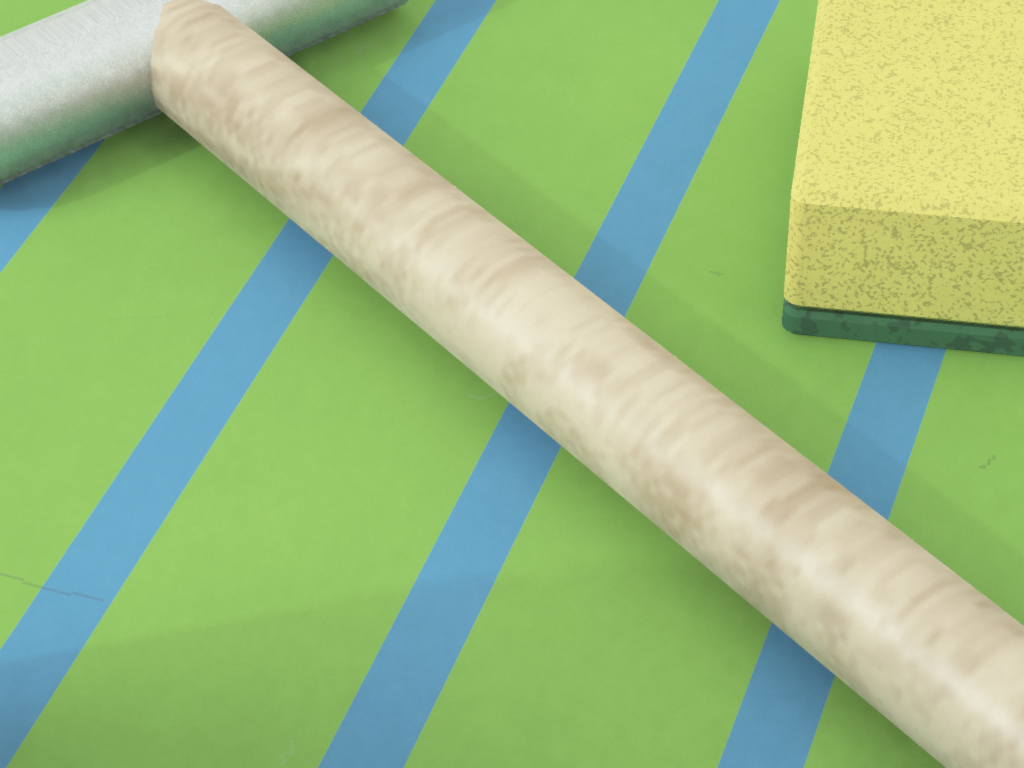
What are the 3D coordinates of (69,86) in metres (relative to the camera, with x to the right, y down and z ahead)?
(-0.088, -0.059, 0.501)

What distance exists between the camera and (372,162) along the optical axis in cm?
47.3

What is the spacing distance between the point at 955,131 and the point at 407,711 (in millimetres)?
151

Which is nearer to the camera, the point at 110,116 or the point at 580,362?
the point at 580,362

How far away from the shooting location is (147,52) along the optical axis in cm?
50.9

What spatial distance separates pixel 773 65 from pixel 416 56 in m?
0.08

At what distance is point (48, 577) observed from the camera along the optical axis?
1.409ft

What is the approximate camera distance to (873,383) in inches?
18.21

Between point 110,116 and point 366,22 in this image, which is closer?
point 110,116

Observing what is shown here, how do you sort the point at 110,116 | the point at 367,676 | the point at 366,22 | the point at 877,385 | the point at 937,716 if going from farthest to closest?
the point at 366,22 > the point at 110,116 > the point at 877,385 > the point at 367,676 > the point at 937,716

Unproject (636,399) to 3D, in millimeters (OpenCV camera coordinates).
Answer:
(21, 3, 424)

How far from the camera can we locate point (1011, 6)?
493mm

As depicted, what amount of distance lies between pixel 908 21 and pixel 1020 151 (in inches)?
1.77

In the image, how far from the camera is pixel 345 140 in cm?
47.8

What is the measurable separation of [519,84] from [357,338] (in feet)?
0.29

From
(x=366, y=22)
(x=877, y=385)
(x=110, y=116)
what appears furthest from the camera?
(x=366, y=22)

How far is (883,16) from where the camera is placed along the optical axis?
49.1 centimetres

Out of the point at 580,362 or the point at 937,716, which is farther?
the point at 580,362

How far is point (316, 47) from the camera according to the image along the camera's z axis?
0.55 m

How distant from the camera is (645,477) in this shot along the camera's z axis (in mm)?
420

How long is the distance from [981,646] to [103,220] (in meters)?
0.21

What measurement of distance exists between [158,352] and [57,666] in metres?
0.08

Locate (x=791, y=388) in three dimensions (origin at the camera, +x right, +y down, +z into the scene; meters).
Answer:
(0.051, 0.001, 0.462)
